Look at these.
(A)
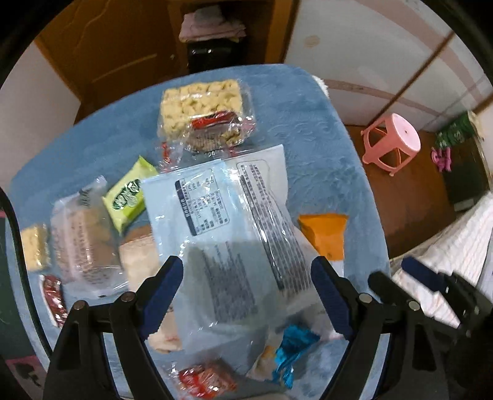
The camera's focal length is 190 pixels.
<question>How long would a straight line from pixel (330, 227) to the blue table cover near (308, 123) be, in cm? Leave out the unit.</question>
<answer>12.2</answer>
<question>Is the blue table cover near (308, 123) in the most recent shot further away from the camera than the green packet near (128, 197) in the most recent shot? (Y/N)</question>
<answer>Y</answer>
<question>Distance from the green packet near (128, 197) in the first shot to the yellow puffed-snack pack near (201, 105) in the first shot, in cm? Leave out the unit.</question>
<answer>11.3</answer>
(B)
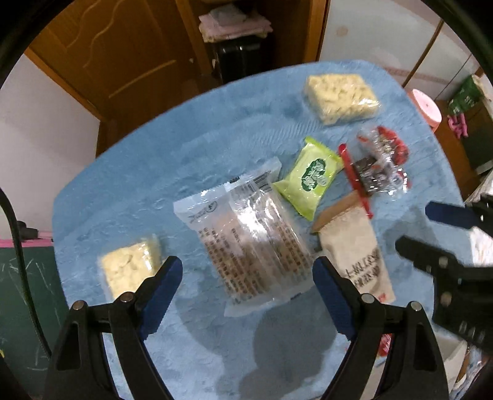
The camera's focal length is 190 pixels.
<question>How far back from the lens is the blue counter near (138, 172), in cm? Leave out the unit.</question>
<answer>19.7</answer>
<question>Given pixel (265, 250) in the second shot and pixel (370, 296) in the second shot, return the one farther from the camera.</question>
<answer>pixel (265, 250) in the second shot</answer>
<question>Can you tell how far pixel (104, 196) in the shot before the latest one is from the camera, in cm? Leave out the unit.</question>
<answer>15.3</answer>
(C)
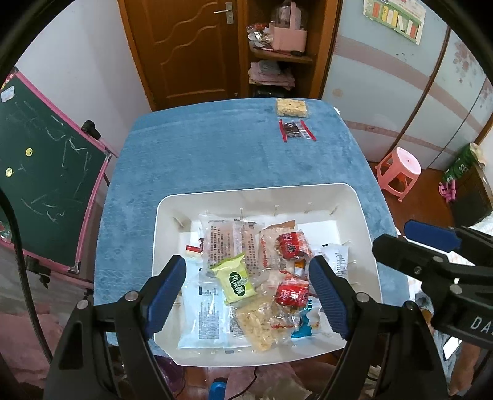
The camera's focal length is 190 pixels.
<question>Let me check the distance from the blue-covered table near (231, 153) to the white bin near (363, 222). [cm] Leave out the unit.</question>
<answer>30.4</answer>
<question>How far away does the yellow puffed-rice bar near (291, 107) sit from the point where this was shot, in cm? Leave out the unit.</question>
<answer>46.0</answer>
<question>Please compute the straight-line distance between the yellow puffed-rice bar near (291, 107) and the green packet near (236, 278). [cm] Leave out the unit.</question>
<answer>45.9</answer>
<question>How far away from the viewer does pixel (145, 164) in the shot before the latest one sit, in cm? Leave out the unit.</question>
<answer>19.8</answer>
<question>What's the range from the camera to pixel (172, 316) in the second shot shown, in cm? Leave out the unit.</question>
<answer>16.6</answer>
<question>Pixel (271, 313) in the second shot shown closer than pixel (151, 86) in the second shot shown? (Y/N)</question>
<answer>Y</answer>
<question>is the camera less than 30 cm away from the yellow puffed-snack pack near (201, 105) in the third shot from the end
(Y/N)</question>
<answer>Y</answer>
